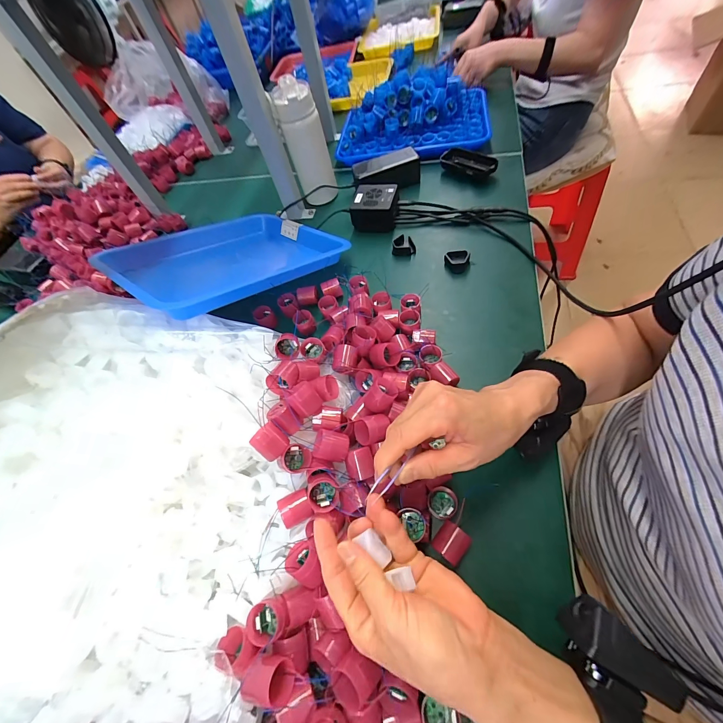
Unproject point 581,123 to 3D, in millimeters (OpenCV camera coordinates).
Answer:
(676, -731, 990)

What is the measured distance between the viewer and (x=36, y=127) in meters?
0.98

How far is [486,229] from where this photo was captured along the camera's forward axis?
56.6 cm

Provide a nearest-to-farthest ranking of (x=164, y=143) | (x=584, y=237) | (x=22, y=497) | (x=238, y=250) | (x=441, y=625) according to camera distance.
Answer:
(x=441, y=625) < (x=22, y=497) < (x=238, y=250) < (x=164, y=143) < (x=584, y=237)

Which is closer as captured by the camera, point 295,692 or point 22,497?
point 295,692

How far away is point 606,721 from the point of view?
0.18 metres

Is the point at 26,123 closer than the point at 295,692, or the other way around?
the point at 295,692

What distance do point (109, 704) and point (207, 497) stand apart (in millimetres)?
153

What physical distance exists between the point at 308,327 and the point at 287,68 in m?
1.08

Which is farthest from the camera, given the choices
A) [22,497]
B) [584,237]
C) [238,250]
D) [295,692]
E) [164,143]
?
[584,237]

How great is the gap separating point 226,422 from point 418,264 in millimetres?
394

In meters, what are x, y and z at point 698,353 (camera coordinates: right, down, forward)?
(0.228, -0.005, 0.218)

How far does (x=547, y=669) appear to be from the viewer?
202mm

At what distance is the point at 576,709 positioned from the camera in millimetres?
186

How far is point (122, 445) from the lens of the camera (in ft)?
1.10

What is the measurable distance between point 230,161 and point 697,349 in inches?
40.46

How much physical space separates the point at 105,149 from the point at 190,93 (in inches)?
12.03

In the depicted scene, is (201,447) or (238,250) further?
(238,250)

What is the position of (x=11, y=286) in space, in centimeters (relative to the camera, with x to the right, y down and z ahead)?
(-76.0, -16.2, 69.8)

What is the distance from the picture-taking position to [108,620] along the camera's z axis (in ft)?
0.88

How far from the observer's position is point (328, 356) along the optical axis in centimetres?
42.6

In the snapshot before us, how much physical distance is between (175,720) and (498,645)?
0.25 metres

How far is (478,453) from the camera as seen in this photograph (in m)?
0.24
